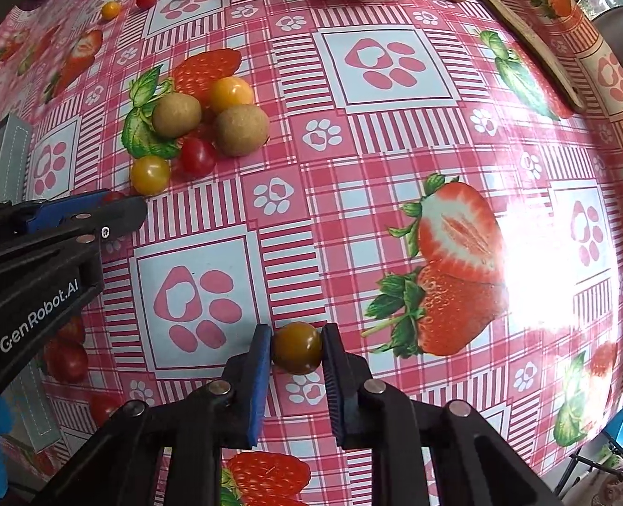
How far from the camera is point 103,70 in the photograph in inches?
5.87

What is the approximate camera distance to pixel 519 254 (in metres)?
0.127

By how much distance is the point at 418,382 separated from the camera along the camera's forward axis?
12.5 cm

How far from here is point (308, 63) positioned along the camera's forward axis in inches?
5.52

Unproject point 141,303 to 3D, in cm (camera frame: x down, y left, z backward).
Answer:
(2.7, 9.2, -13.3)

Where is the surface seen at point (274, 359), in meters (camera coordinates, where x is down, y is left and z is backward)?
(0.043, 0.015, -0.110)

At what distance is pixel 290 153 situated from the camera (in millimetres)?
136

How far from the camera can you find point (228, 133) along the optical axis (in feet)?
0.378

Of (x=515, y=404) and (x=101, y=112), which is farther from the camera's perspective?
(x=101, y=112)

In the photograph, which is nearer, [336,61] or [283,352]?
[283,352]

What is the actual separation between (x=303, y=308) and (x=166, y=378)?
3.38 inches

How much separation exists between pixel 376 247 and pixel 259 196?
0.061 metres

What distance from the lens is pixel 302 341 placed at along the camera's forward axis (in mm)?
107

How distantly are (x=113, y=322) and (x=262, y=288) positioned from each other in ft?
0.311

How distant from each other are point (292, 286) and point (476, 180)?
11.1 centimetres

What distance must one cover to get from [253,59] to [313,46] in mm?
37

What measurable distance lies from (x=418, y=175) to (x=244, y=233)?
0.298ft

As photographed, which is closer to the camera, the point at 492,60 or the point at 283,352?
the point at 283,352

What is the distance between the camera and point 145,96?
14.3cm

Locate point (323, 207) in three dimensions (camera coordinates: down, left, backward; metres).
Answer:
(-0.021, -0.006, -0.133)

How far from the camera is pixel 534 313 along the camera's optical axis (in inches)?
4.89
